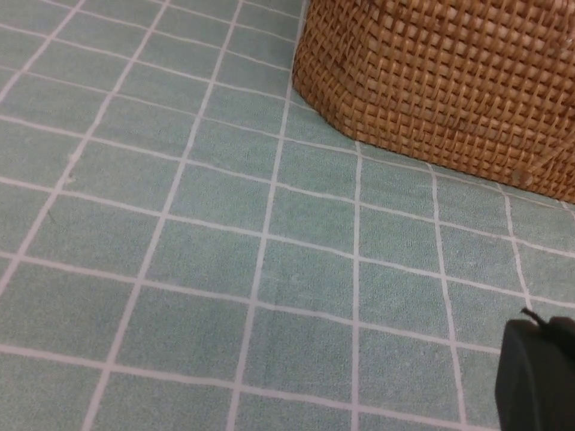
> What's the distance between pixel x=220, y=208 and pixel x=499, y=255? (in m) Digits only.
0.168
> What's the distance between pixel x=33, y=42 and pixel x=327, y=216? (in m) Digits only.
0.209
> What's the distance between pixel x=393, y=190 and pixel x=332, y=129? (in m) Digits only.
0.061
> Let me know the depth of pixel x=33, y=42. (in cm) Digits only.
34.4
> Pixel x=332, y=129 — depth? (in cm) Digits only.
36.0
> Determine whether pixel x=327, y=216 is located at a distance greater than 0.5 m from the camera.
no
